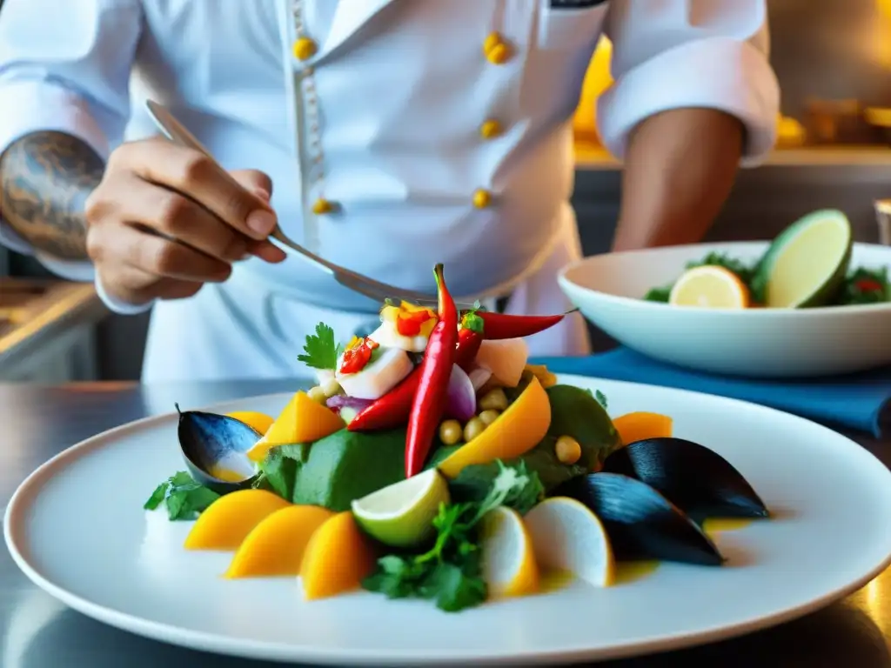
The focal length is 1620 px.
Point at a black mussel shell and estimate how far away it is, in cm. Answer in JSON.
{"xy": [640, 519], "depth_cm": 60.3}
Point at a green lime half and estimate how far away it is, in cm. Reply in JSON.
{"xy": [403, 510], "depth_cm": 60.9}
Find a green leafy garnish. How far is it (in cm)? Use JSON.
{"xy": [455, 547], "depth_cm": 60.7}
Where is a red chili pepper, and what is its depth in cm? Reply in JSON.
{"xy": [432, 380], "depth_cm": 65.8}
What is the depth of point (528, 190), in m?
1.217
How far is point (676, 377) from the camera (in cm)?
94.4
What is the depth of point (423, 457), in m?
0.653
